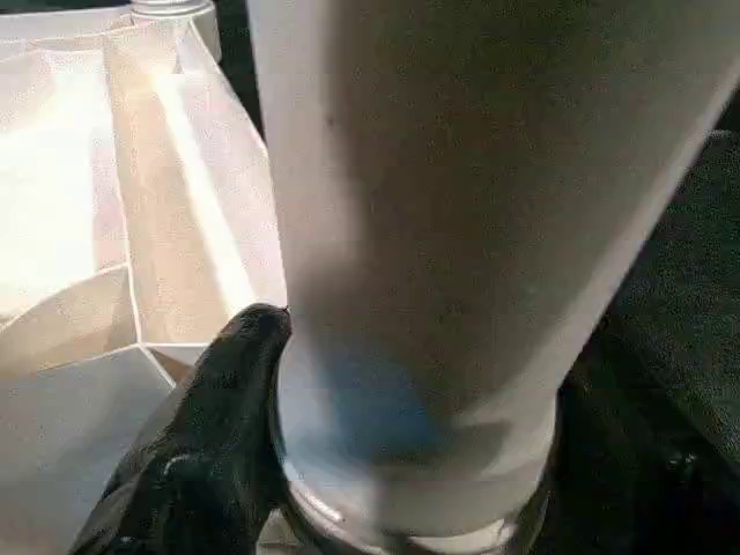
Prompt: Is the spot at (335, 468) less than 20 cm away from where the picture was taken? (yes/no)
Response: yes

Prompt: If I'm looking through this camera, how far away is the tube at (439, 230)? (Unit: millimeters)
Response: The depth is 46 mm.

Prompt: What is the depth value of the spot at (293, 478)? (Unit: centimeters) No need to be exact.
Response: About 8 cm from the camera.

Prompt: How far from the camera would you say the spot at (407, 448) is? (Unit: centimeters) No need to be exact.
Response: Looks like 7 cm.

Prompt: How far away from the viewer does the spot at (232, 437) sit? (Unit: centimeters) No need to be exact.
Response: 6 cm.

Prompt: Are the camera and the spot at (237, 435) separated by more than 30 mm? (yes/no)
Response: yes

